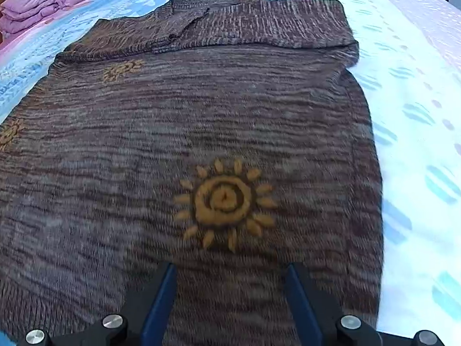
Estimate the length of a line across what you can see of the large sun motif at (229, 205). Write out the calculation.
Actual size ~ 5.1 cm
Opposite edges: (183, 205), (276, 205)
Apparent size = 276 - 183 = 93 px
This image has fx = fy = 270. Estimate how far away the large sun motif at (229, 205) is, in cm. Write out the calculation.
Distance = focal length * actual size / apparent size = 270 * 5.1 / 93 = 14.8 cm
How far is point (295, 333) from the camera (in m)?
0.109
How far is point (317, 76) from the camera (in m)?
0.206
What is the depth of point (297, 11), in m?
0.310
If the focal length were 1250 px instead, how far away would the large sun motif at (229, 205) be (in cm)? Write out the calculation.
Distance = focal length * actual size / apparent size = 1250 * 5.1 / 93 = 68.5 cm
